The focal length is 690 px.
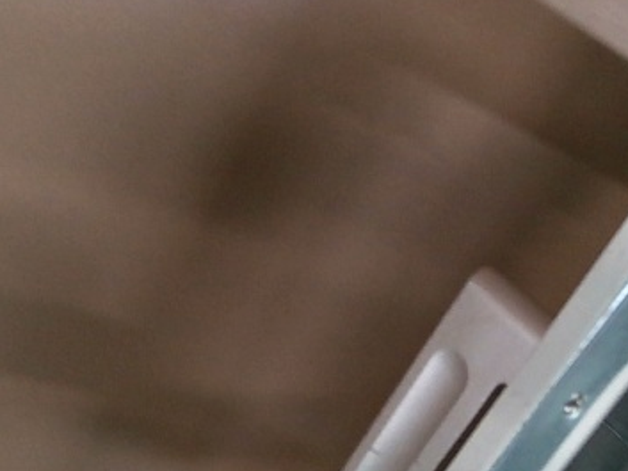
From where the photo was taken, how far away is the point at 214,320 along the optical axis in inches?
8.31

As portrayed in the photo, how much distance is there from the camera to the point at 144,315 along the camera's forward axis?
8.03 inches

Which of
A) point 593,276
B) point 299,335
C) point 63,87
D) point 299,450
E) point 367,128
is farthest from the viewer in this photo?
point 299,450

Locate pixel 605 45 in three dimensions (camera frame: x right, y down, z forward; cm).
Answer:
(8.9, -5.8, 20.6)

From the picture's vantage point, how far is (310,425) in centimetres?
24.0

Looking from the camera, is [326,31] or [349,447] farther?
[349,447]

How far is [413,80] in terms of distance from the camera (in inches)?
7.66

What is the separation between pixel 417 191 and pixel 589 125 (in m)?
0.061

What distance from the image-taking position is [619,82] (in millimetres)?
213

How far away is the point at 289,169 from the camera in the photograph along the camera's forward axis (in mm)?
196

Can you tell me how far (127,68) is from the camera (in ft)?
0.572

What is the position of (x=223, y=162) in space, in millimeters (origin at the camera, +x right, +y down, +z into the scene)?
(-24, -19, 191)

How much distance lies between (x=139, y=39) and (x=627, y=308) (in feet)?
0.415

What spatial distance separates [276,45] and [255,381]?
10.6 centimetres

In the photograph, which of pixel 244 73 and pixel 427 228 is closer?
pixel 244 73

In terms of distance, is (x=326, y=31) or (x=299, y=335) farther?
(x=299, y=335)

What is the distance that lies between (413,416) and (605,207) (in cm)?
10.7

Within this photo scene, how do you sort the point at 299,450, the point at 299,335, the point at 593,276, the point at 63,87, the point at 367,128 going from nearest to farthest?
the point at 593,276 → the point at 63,87 → the point at 367,128 → the point at 299,335 → the point at 299,450

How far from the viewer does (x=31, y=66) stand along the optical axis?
0.169 m

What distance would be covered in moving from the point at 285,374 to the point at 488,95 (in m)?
0.110

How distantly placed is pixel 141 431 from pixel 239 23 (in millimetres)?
129

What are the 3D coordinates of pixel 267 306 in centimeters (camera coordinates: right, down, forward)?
(-1.4, 2.2, 21.4)

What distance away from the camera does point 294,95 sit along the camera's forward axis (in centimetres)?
18.8
